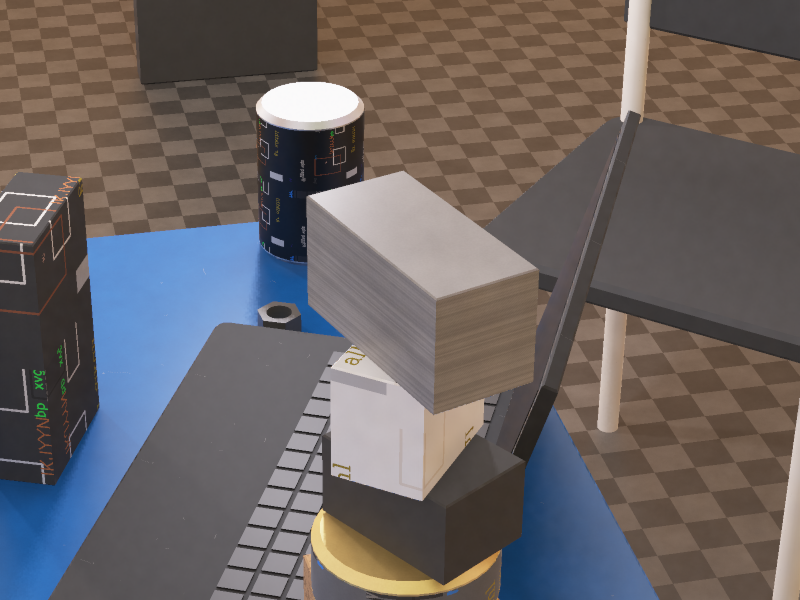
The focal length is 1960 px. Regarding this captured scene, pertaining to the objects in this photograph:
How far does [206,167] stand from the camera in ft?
10.989

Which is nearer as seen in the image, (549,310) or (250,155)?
(549,310)

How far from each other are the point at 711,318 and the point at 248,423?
0.958 metres

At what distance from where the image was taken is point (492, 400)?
1195 mm

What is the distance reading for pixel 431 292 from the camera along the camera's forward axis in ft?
2.457

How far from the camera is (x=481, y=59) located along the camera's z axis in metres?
3.767

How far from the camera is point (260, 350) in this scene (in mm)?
1243

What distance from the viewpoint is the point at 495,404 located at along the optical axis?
1191 mm

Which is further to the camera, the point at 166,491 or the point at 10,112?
the point at 10,112

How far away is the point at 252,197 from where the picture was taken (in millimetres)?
3255

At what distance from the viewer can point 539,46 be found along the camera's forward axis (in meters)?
3.826

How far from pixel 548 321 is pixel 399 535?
26.5 cm

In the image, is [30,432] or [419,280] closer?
[419,280]

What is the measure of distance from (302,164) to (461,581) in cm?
53.2

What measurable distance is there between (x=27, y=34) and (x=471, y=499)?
3.176 m

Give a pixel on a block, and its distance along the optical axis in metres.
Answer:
[422, 290], 0.752 metres

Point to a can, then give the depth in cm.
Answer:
(303, 158), 131.8 cm

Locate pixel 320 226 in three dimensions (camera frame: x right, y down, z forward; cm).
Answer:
(-3.3, -3.0, 81.4)

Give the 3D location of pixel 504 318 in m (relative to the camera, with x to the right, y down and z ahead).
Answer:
(0.041, 0.007, 0.768)
